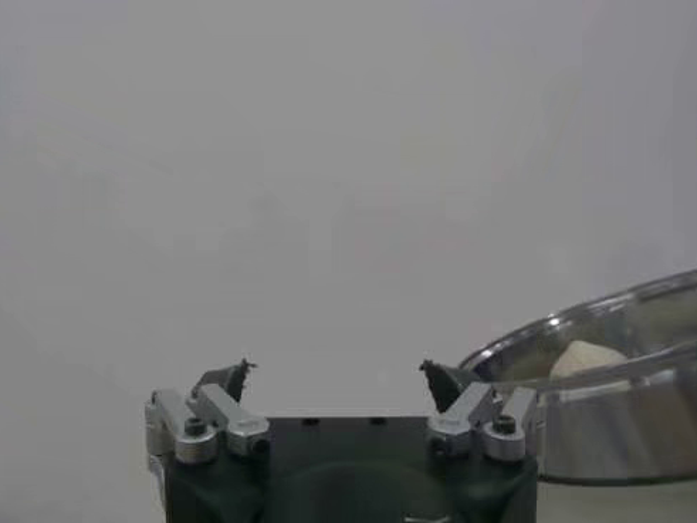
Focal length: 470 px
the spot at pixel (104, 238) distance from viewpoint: 25.5in.
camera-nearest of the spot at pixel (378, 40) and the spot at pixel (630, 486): The spot at pixel (630, 486).
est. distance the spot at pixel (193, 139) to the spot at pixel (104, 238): 7.6in.
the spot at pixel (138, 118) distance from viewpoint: 26.0in.
